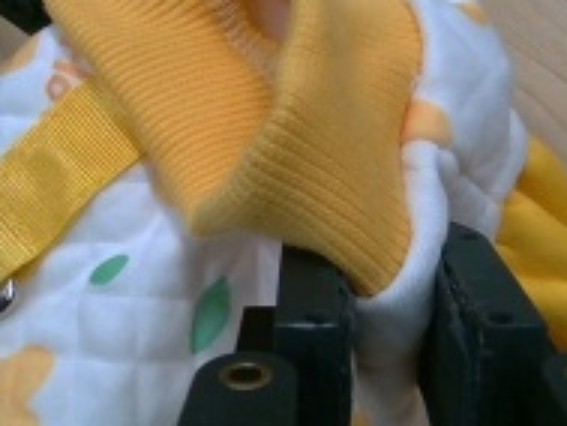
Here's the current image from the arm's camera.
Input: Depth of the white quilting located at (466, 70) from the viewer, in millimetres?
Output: 99 millimetres
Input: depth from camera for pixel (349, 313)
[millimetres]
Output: 79 millimetres
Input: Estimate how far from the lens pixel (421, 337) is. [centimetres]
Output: 9.0 centimetres
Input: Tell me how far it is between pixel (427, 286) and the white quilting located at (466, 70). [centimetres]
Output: 3.5 centimetres
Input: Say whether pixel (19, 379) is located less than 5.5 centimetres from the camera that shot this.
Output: no
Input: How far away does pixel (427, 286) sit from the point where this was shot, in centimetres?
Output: 8.7 centimetres
